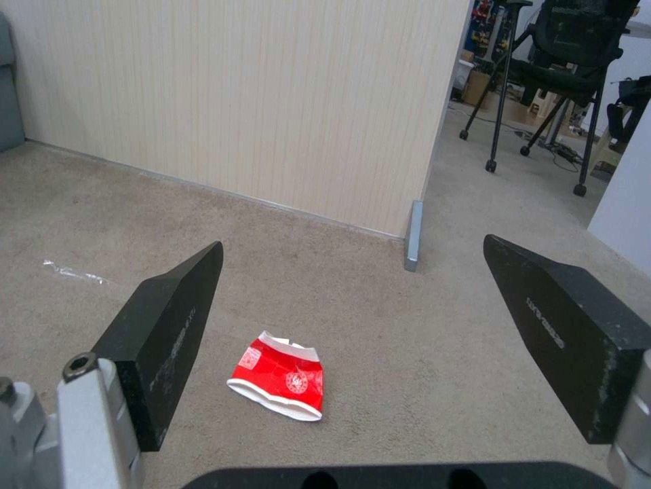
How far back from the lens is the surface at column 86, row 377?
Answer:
0.071 m
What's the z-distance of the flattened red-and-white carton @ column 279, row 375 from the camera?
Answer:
0.583 m
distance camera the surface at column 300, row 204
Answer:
1.044 m
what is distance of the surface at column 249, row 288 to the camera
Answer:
0.758 m
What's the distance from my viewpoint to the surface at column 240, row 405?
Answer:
0.550 m
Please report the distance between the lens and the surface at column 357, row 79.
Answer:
0.888 m
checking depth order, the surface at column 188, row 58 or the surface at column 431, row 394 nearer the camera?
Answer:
the surface at column 431, row 394
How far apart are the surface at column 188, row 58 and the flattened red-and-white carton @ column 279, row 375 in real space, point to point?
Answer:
0.705 m
